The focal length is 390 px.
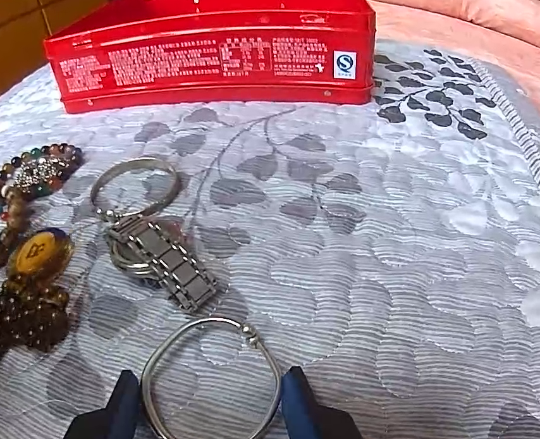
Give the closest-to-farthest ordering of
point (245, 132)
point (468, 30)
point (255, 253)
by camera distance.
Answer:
point (255, 253) → point (245, 132) → point (468, 30)

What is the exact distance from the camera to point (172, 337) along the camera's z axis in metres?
0.13

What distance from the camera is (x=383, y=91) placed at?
28.2 centimetres

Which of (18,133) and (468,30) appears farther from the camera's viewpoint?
(468,30)

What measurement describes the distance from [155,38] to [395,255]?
205 mm

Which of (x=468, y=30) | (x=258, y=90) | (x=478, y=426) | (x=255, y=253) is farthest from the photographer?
(x=468, y=30)

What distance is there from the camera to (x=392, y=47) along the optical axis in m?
0.37

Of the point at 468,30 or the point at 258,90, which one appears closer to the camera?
the point at 258,90

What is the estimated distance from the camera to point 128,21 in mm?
378

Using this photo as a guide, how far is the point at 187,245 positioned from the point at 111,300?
4.1 cm

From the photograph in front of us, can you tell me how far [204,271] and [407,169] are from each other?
128mm

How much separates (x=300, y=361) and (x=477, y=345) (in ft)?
0.23

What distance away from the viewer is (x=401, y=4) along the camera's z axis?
791 mm

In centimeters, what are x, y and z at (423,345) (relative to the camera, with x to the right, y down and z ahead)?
(5.6, 4.2, 12.7)

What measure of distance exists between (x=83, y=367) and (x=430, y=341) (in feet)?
0.42

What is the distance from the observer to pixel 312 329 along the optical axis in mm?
134

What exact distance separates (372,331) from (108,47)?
248mm

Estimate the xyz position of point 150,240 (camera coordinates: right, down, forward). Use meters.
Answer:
(-0.046, 0.007, 0.145)

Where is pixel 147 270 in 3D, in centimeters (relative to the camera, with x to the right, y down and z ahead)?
(-4.7, 1.9, 14.3)

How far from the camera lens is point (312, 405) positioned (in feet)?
0.30

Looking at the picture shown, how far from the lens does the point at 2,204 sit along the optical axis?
0.19 metres

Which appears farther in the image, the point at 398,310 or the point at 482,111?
the point at 482,111

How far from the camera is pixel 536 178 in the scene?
204 mm
